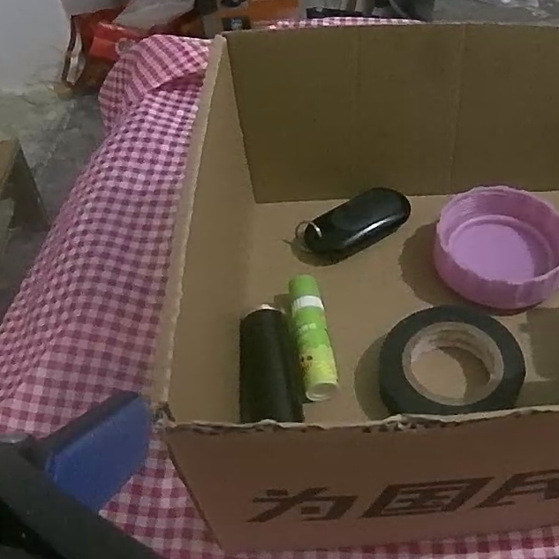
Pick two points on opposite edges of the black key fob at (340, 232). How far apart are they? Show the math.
Real size ~ 6.9 cm
Opposite edges: (299, 254), (407, 198)
Size in the image = sqrt((407 - 299)**2 + (254 - 198)**2) = 122 px
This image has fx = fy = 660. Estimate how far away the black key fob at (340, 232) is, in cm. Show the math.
Depth = focal length * real size / size in the image = 660 * 6.9 / 122 = 37.3 cm
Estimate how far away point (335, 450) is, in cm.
17.8
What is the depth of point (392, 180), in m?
0.390
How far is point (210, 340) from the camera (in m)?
0.239
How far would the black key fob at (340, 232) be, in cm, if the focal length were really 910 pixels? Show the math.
Depth = focal length * real size / size in the image = 910 * 6.9 / 122 = 51.5 cm
